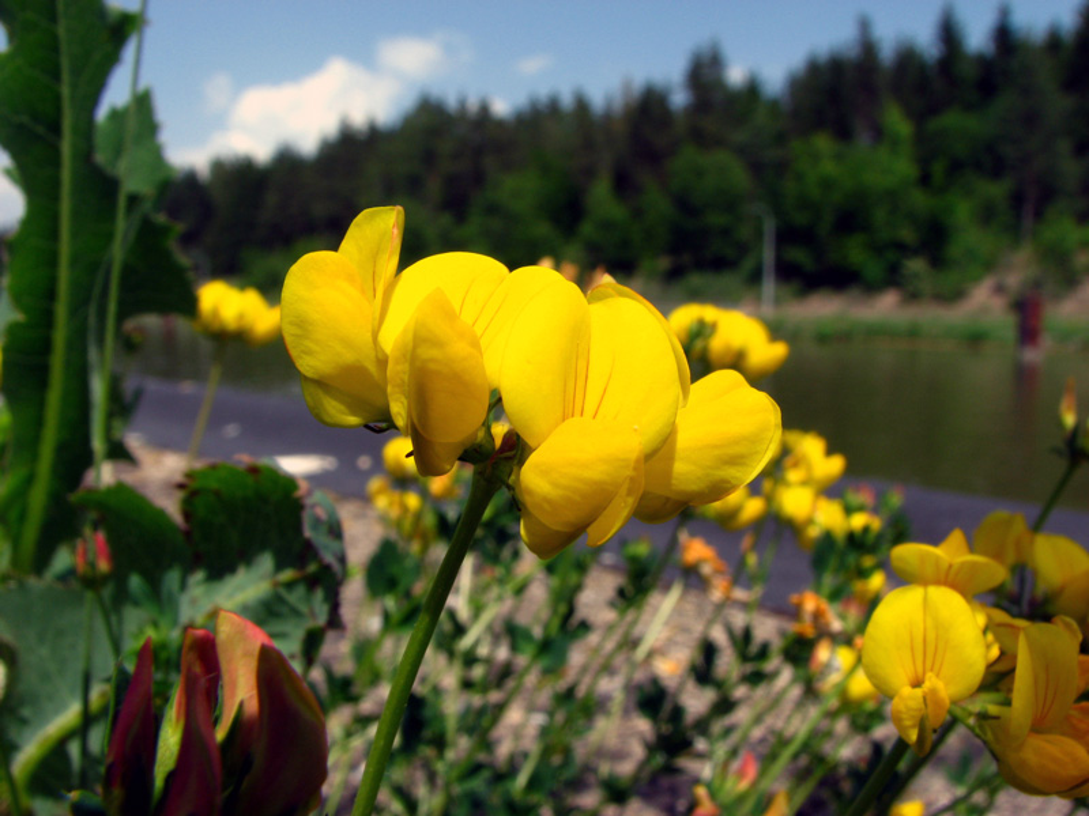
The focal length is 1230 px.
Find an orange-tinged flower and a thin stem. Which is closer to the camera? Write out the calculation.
Orange-tinged flower: pixel (923, 657), depth ≈ 8.0 cm
Thin stem: pixel (86, 688), depth ≈ 10.0 cm
Depths: 8.0 < 10.0
Closer to the camera: orange-tinged flower
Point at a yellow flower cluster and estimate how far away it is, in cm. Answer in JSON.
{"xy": [539, 370], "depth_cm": 6.6}
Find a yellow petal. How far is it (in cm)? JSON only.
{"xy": [437, 385], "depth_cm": 6.4}
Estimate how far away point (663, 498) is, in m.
0.072
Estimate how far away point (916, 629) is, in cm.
8.0
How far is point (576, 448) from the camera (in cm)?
6.5
